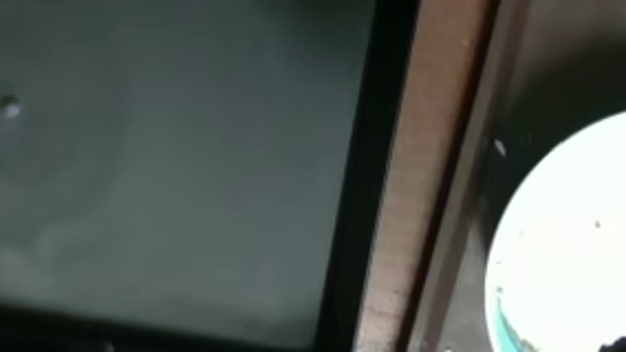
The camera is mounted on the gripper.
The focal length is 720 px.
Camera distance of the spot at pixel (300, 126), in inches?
10.7 inches.
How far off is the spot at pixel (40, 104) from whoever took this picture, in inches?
10.6 inches.
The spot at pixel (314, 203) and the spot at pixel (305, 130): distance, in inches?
1.1 inches.
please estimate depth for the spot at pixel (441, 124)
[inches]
10.8 inches.
